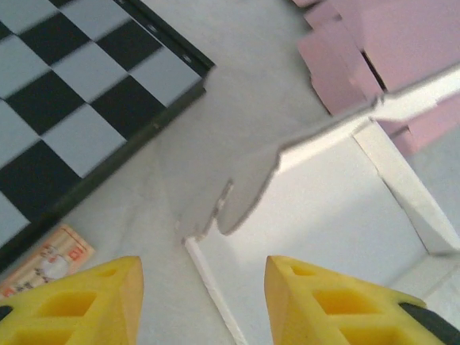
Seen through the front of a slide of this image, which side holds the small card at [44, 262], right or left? Left
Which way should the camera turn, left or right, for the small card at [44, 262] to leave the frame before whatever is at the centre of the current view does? Right
